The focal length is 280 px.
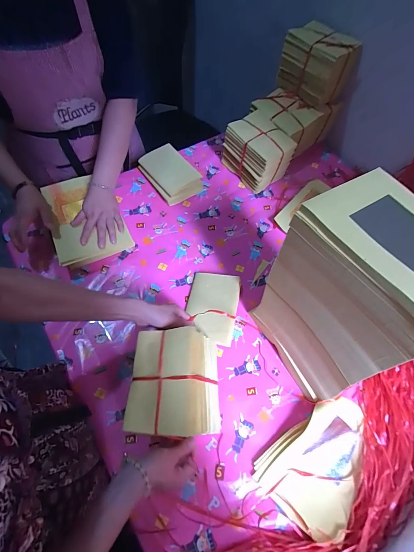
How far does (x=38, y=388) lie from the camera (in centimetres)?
44.4

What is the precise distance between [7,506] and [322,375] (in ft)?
1.602

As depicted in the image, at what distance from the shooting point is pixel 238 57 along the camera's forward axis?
1209mm

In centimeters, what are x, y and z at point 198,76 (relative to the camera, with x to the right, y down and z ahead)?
(-3.7, -90.5, 127.4)

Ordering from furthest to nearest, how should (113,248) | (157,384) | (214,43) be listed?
(214,43), (113,248), (157,384)

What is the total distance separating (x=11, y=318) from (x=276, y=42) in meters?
1.385

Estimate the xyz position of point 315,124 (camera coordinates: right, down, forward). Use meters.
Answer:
(0.309, -0.430, 0.800)

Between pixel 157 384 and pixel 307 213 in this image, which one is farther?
pixel 157 384

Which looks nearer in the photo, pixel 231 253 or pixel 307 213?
pixel 307 213

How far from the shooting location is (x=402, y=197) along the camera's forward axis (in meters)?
0.394

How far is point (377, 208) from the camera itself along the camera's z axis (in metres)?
0.378

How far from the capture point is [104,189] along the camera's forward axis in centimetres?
68.1

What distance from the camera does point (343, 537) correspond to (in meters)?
0.478

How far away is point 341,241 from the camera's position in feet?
1.132

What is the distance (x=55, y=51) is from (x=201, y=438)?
81.4cm

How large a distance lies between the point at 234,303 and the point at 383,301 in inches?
13.58

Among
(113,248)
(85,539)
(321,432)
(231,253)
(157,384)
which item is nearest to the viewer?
(85,539)

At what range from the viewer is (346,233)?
1.148ft

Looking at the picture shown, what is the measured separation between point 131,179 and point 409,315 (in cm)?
74.5

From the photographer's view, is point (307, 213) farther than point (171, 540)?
No

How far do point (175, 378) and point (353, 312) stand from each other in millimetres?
285

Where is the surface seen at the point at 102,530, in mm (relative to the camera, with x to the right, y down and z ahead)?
(-130, 316, 350)

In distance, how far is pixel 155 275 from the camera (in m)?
0.698
